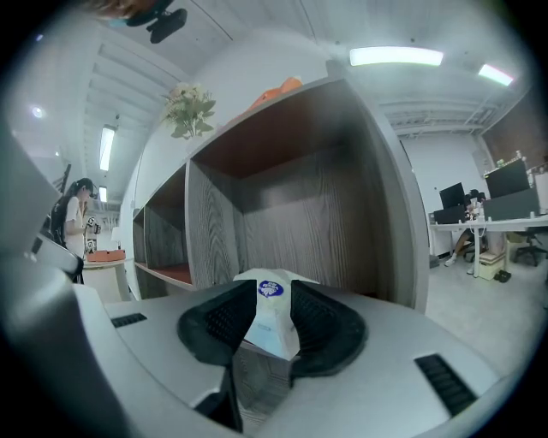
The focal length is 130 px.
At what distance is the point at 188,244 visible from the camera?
0.559ft

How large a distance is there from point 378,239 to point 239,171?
0.910 feet

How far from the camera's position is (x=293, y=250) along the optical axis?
0.237m

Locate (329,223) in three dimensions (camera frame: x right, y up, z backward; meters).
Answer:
(0.094, -0.011, -0.212)

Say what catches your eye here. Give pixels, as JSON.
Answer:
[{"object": "pack", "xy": [274, 326]}]

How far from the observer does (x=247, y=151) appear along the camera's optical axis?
205 mm

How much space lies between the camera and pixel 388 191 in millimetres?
97

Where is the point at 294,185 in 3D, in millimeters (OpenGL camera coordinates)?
(40, 62, -244)

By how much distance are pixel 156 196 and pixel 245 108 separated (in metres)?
0.373

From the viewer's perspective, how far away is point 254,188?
0.282 m

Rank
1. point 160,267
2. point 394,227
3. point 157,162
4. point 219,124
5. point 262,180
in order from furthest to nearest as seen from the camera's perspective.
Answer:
point 157,162 → point 219,124 → point 160,267 → point 262,180 → point 394,227

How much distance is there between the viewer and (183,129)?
287mm

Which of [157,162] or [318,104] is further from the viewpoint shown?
[157,162]

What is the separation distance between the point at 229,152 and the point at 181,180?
0.454 ft

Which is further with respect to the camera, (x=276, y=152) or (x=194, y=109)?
(x=194, y=109)

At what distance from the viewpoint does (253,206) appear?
0.919ft

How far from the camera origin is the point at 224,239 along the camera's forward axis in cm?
23.4

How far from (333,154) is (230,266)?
28.6 centimetres
